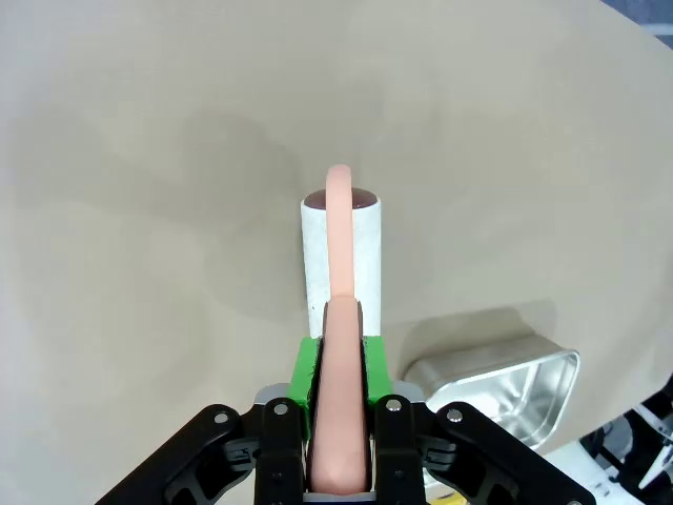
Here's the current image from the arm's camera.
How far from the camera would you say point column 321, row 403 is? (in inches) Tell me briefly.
The camera sees point column 321, row 403 at a depth of 4.5 inches.
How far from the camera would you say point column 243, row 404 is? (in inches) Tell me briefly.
The camera sees point column 243, row 404 at a depth of 11.5 inches.
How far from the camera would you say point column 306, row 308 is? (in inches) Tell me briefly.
The camera sees point column 306, row 308 at a depth of 11.0 inches.
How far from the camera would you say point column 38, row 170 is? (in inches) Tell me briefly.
The camera sees point column 38, row 170 at a depth of 7.8 inches.
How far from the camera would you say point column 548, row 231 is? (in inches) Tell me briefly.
The camera sees point column 548, row 231 at a depth of 12.7 inches.
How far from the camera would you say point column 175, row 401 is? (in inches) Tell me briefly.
The camera sees point column 175, row 401 at a depth of 10.8 inches.
